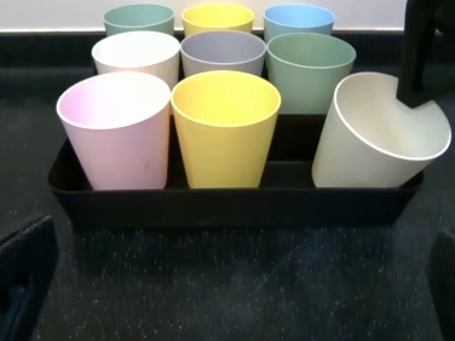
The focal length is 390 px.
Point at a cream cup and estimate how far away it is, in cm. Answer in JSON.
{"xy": [364, 149], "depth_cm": 24.4}
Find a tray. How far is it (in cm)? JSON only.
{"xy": [208, 202], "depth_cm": 26.6}
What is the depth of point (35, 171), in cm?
33.9
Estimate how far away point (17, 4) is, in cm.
47.2
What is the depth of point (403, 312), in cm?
23.0
